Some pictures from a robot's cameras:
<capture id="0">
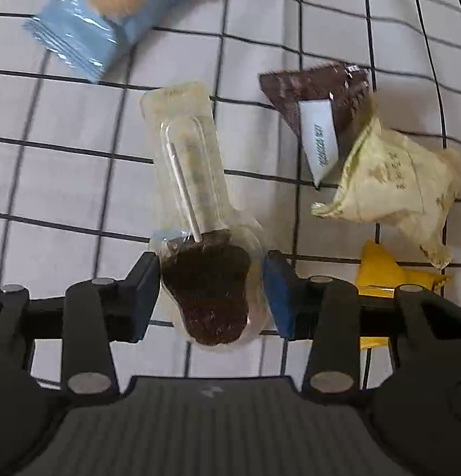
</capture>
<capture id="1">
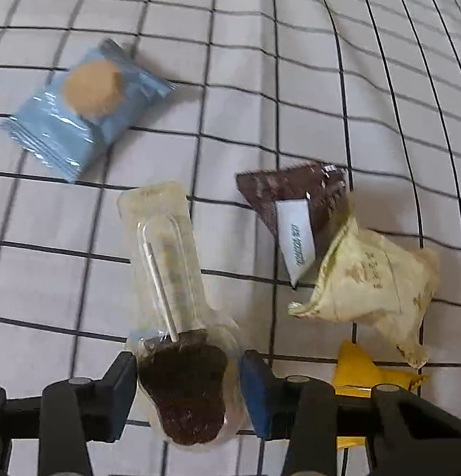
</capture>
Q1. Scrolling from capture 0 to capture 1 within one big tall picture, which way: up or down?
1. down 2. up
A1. 2.

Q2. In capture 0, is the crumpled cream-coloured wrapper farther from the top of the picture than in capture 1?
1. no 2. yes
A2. 1.

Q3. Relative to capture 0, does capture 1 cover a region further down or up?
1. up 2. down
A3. 1.

